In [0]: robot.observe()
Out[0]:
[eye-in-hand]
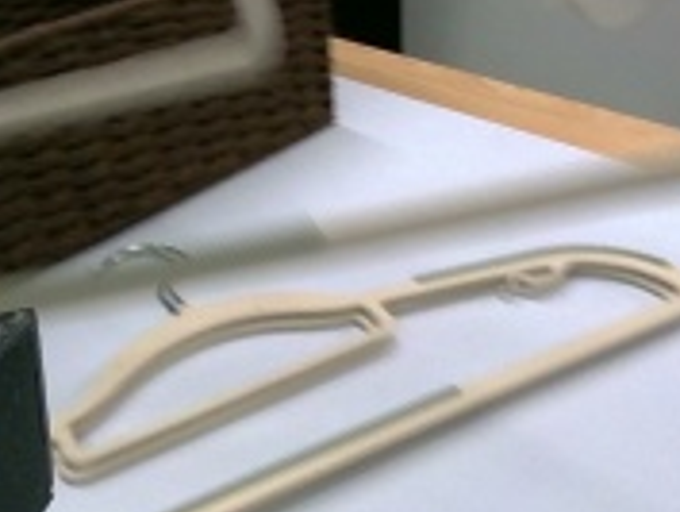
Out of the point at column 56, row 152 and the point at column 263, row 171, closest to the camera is the point at column 56, row 152.
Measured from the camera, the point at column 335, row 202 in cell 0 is 48.8 cm away.
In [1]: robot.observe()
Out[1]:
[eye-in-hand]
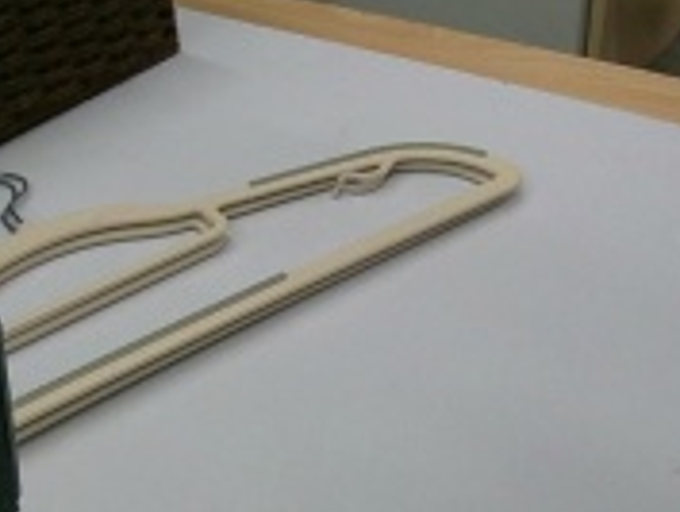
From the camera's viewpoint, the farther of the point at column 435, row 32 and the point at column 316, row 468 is the point at column 435, row 32.
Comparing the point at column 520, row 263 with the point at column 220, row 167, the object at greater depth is the point at column 220, row 167.
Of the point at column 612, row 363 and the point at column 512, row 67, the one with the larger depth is the point at column 512, row 67.
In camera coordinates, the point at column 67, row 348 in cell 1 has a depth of 34.2 cm.
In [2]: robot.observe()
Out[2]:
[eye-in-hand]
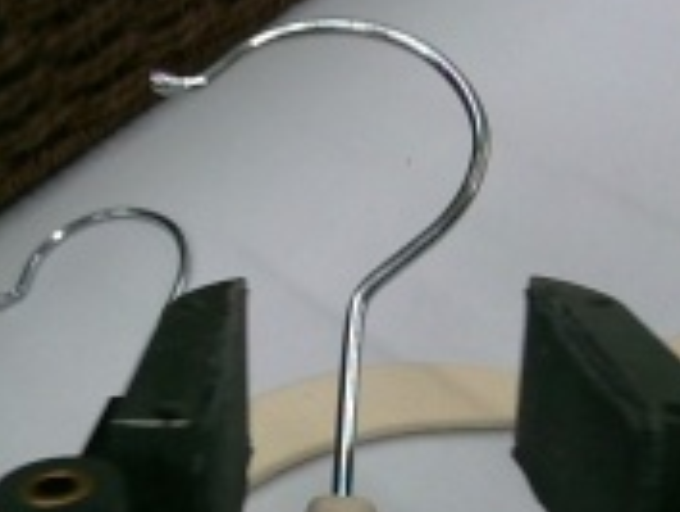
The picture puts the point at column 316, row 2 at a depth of 28.5 cm.
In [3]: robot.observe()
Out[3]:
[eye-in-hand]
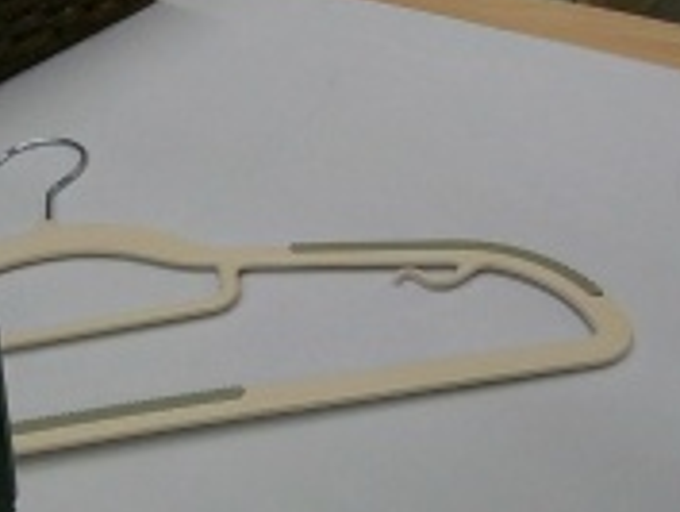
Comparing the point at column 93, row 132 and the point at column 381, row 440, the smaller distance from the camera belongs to the point at column 381, row 440.
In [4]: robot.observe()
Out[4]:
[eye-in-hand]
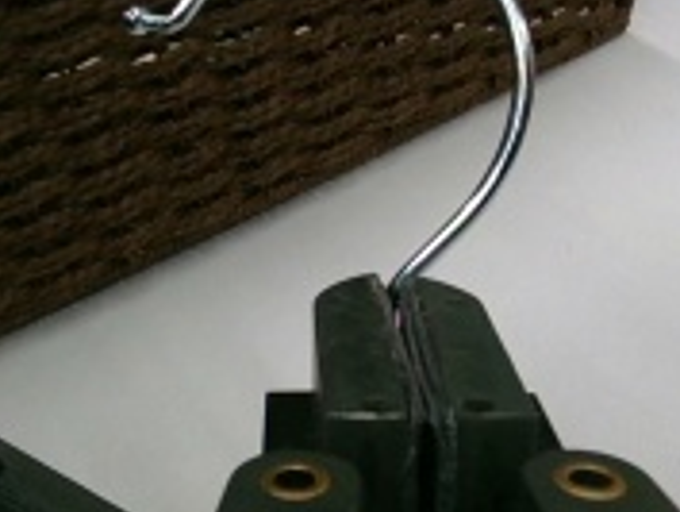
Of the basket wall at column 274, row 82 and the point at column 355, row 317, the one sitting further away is the basket wall at column 274, row 82.
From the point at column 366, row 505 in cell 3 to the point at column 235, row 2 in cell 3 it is 38.4 cm.
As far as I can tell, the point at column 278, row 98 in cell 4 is 27.4 cm from the camera.
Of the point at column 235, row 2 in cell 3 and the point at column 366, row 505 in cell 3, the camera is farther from the point at column 235, row 2 in cell 3.
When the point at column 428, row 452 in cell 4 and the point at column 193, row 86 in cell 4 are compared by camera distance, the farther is the point at column 193, row 86 in cell 4.
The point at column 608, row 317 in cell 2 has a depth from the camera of 9.2 cm.
